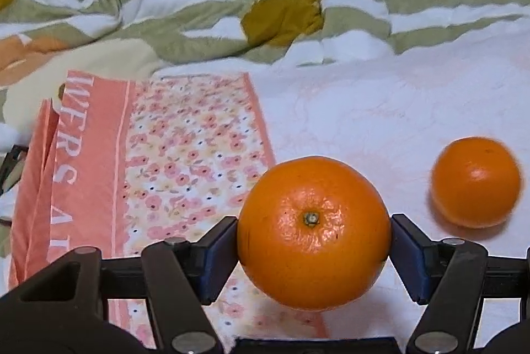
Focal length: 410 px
Can you estimate how wide the large orange at (313, 223) actually is?
a: 51.6 cm
b: 11.2 cm
c: 24.0 cm
d: 5.2 cm
-> d
